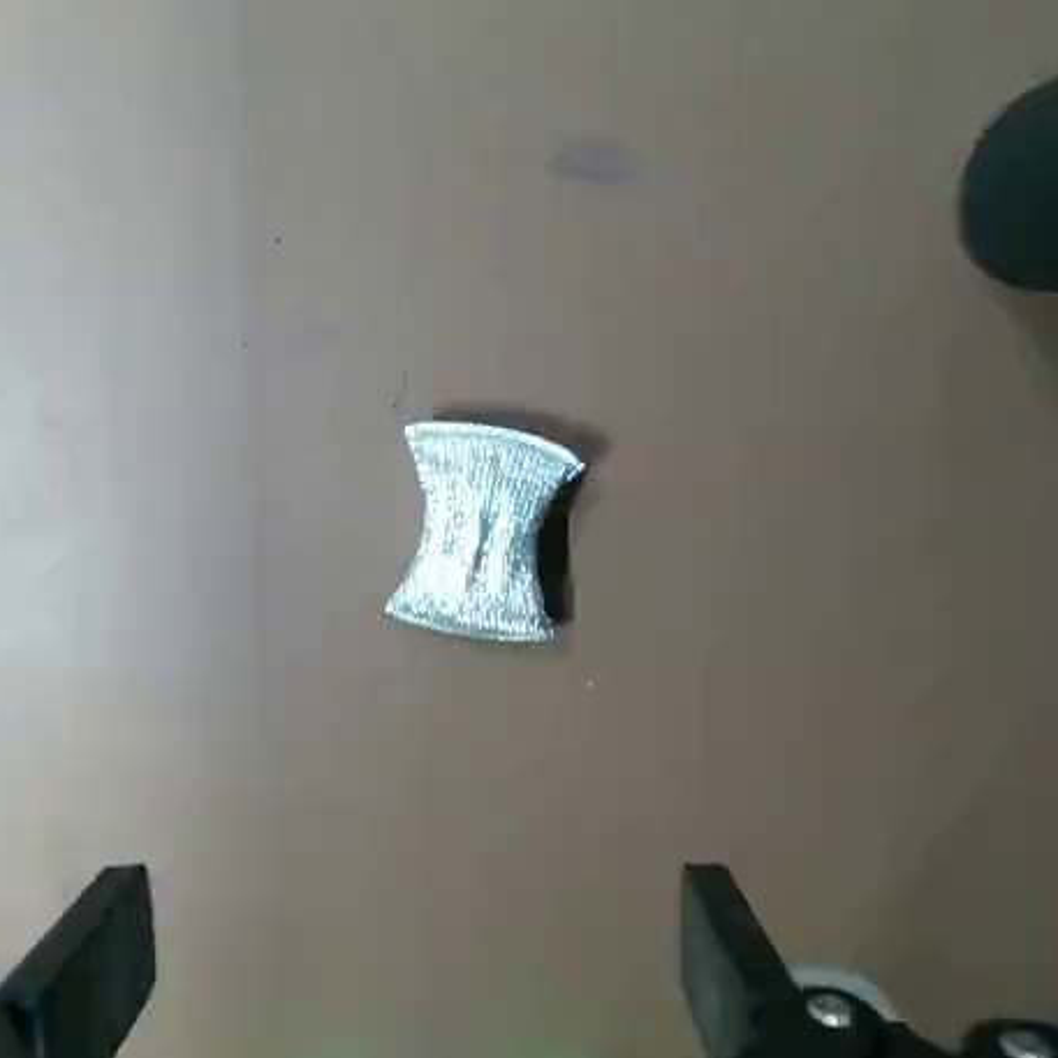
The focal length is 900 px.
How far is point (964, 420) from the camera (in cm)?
46.6
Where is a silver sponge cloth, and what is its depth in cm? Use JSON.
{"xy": [487, 475], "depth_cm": 46.8}
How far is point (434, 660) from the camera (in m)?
0.522
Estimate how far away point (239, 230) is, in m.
0.451
